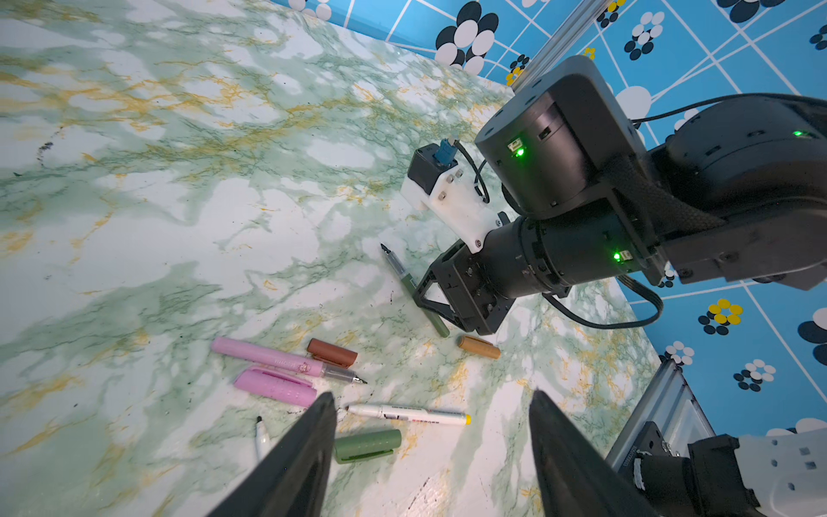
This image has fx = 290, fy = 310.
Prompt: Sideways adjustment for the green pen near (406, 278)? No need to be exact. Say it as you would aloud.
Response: left by one inch

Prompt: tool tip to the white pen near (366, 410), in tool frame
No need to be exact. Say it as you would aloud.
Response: left by two inches / down by six inches / forward by four inches

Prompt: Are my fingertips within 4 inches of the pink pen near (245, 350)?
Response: no

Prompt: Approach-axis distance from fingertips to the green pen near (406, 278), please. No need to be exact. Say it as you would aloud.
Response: eight inches

